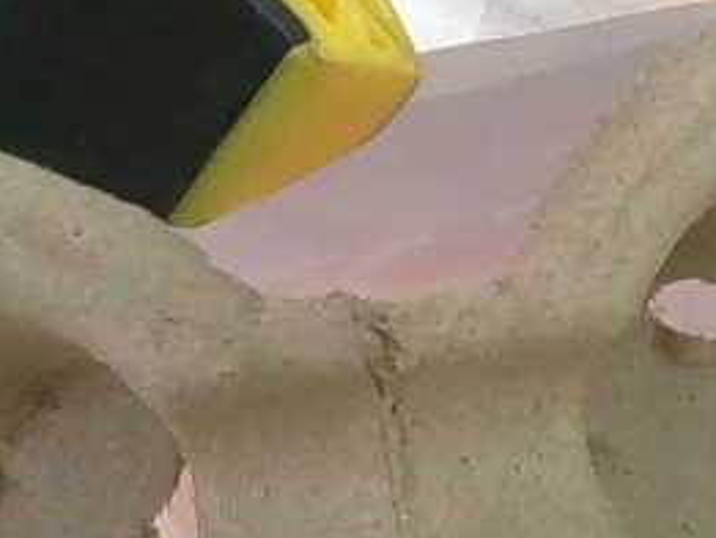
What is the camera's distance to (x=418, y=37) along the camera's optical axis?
1.730ft

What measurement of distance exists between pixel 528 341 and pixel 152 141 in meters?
0.07

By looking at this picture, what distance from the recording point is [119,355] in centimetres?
7.4

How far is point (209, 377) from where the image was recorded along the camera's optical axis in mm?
74

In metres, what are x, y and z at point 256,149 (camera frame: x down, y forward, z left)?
(-0.015, 0.137, 0.013)

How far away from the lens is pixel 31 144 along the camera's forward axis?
0.13 metres

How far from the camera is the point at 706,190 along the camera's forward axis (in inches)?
3.03

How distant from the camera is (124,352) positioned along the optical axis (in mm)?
74

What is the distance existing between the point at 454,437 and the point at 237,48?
63mm

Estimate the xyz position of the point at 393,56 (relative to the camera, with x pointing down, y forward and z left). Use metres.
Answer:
(-0.030, 0.149, -0.005)

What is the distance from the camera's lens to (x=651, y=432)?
113 mm

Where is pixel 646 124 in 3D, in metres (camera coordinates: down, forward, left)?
(-0.010, 0.075, -0.021)

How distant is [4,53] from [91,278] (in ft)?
0.18

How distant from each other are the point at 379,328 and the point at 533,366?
12 mm

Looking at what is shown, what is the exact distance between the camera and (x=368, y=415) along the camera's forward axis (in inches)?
3.03

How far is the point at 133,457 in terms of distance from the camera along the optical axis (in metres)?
0.10

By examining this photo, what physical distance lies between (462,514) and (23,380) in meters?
0.04

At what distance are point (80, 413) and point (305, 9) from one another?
5.5cm
